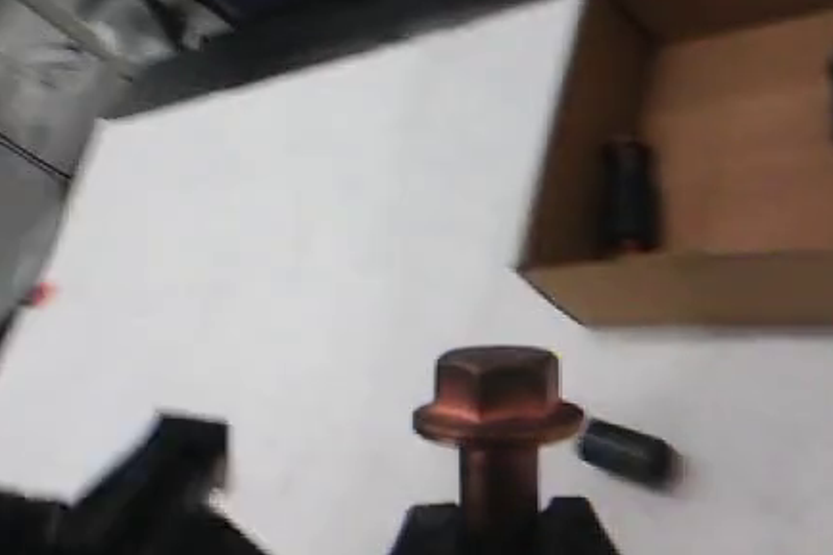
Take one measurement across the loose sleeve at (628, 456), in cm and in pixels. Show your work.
True span ~ 1.9 cm
Edges: (620, 479), (638, 430)
Span in pixels = sqrt((638 - 620)**2 + (479 - 430)**2) = 52 px
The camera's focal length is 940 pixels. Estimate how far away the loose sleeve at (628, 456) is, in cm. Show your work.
Distance from the camera = focal length * true span / span in pixels = 940 * 1.9 / 52 = 34.3 cm
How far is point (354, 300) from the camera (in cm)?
50.0
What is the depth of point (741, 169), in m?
0.390
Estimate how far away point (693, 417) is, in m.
0.351
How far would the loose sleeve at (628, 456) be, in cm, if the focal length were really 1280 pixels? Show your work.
Distance from the camera = focal length * true span / span in pixels = 1280 * 1.9 / 52 = 46.8 cm
